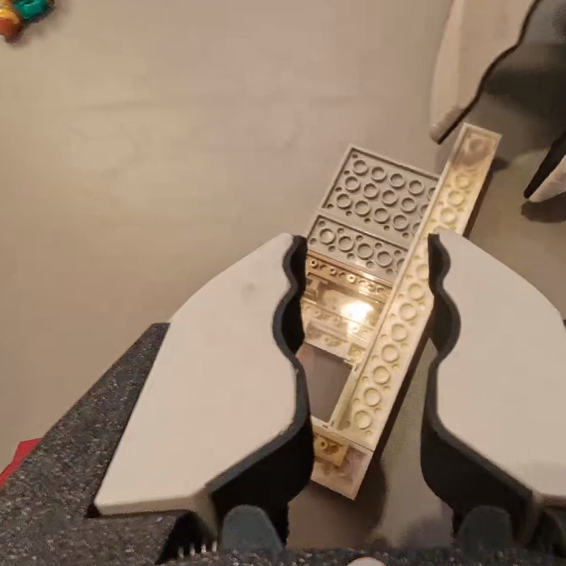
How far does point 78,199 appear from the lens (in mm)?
225

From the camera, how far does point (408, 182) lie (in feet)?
0.604

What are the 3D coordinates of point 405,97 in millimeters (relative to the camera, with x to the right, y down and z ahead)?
(56, -84, 199)

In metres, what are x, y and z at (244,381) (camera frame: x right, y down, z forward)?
(-0.006, 0.017, 0.083)

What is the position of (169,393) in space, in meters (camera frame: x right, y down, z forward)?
(-0.017, 0.018, 0.083)

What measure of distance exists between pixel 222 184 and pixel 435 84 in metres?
0.100

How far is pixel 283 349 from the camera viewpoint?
88mm

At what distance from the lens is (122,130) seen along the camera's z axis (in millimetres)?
230

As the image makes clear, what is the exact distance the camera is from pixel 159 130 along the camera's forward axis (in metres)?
0.225

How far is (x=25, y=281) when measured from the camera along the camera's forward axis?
21.9 centimetres

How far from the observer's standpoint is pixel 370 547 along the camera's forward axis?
15.7 centimetres

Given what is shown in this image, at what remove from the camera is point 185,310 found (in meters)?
0.102

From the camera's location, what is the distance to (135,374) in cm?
8.8
